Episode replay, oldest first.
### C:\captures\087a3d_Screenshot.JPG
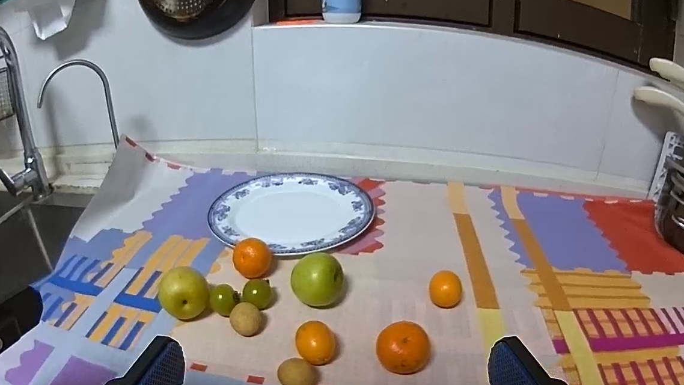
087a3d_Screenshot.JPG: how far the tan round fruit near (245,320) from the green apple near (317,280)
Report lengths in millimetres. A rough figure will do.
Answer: 71 millimetres.
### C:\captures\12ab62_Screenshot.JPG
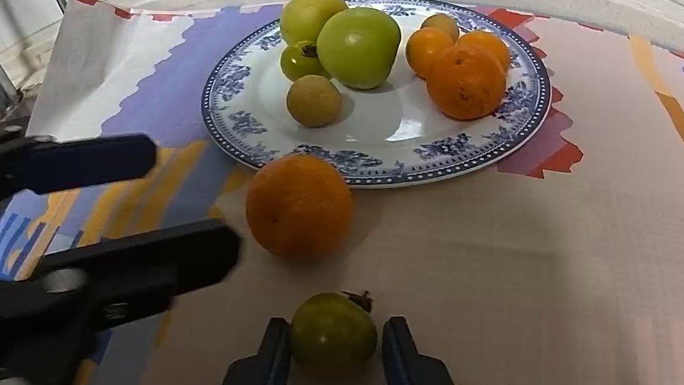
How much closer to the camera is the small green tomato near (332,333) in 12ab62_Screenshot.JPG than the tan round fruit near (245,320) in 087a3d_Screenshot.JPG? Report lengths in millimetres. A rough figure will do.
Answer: 193 millimetres.
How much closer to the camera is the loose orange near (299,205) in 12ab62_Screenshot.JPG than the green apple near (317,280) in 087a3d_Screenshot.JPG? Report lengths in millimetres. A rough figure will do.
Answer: 195 millimetres.
